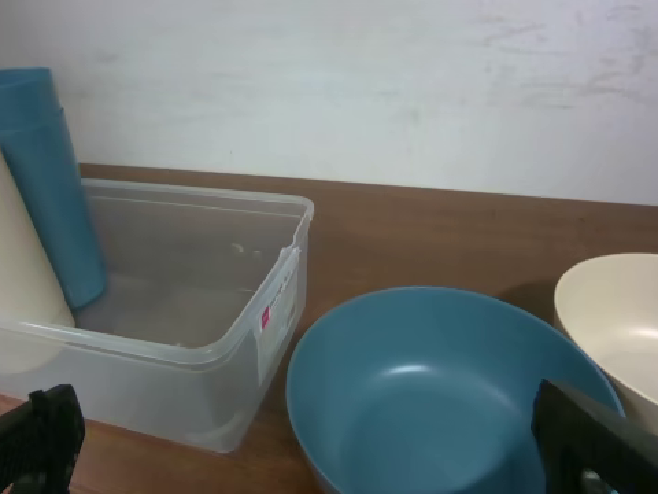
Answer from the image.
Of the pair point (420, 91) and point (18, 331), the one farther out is point (420, 91).
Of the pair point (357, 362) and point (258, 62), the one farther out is point (258, 62).
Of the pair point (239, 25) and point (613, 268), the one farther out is point (239, 25).
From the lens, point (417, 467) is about 0.26 m away.
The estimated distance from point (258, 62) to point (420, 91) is 0.21 m.
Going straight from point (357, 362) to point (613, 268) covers 0.22 m.
